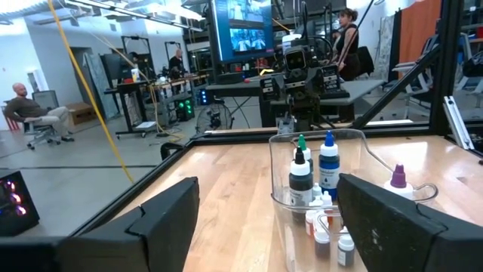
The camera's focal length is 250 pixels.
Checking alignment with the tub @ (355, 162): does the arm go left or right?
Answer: Right
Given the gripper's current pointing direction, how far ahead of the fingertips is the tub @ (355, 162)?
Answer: 12.9 inches
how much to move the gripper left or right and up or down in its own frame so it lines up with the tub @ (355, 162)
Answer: Right 8.0 inches; down 5.8 inches
